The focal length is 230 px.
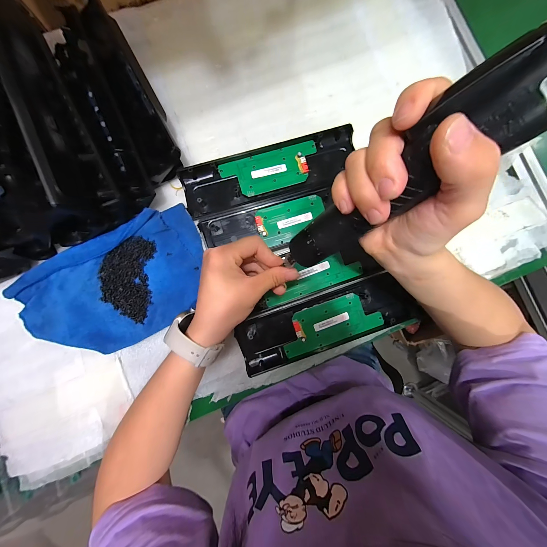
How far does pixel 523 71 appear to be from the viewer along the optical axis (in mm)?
96

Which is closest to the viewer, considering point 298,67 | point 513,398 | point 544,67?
point 544,67

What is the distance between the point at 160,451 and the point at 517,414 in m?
0.350

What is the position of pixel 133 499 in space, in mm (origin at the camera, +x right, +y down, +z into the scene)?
(-144, 231, 238)

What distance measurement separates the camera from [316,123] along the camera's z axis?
1.091 ft

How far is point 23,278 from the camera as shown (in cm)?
30.0

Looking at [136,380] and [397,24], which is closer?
[136,380]

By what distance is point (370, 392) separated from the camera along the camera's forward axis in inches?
11.59

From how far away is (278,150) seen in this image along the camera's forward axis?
0.327 metres

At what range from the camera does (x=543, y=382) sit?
0.211m

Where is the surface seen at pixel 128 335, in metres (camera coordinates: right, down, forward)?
(-0.191, 0.081, 0.306)

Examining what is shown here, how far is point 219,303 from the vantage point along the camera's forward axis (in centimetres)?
21.7

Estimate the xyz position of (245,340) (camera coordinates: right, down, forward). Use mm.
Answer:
(-38, 89, 311)

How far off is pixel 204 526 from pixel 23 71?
485 mm

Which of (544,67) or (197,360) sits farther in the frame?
(197,360)

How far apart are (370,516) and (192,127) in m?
0.473

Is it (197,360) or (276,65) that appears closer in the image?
(197,360)

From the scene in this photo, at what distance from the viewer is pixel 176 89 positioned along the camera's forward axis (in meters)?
0.337

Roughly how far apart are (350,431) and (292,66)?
494 mm

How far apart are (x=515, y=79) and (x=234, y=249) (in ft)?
0.632

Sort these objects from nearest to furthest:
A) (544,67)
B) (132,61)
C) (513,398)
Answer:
1. (544,67)
2. (513,398)
3. (132,61)

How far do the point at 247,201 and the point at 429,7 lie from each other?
40.5cm

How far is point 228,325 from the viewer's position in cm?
22.7
